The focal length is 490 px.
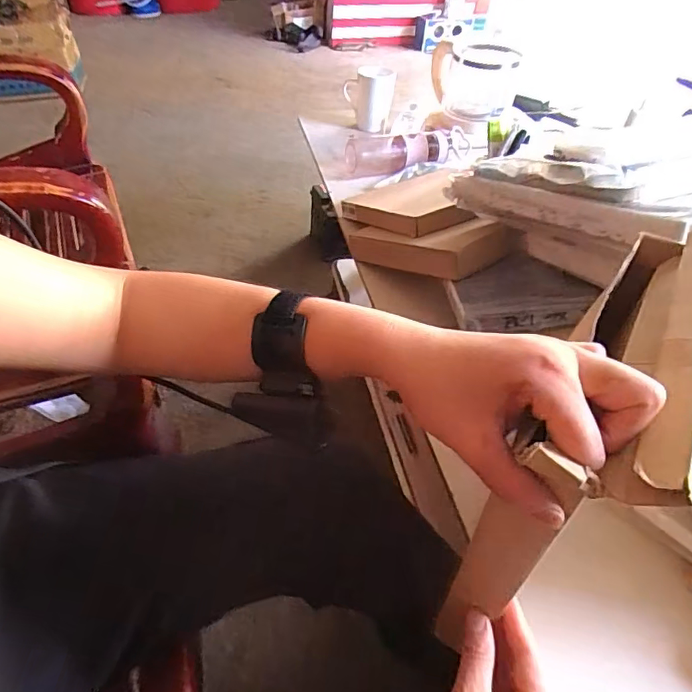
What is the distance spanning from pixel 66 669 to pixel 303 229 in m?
1.422

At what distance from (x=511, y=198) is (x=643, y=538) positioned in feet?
1.266

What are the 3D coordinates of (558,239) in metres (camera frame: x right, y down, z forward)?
(0.252, -0.130, 0.609)

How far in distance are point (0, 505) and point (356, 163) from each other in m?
0.858

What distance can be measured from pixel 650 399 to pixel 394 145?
87.8 cm

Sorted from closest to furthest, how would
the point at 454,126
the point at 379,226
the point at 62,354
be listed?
the point at 62,354
the point at 379,226
the point at 454,126

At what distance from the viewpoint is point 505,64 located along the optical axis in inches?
41.54

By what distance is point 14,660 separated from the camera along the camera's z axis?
391mm

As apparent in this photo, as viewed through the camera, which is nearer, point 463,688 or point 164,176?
point 463,688

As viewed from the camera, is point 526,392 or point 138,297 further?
point 138,297

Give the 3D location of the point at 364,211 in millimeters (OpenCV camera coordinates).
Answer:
(29, -233, 836)

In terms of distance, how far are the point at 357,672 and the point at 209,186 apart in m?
1.634

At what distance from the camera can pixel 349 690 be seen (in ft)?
2.548

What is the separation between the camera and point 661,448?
24.5cm

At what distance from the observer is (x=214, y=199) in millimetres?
1816

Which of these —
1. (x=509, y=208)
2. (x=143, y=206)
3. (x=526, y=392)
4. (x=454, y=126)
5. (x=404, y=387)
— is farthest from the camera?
(x=143, y=206)

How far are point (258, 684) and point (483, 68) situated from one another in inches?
48.42

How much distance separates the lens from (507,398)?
255mm

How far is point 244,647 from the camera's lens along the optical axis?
2.696ft

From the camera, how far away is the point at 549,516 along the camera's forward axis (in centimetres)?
26.3

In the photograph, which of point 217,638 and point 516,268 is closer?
point 516,268

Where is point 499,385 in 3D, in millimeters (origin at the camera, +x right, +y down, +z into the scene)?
(75, 18, 256)

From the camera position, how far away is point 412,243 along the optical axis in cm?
70.9
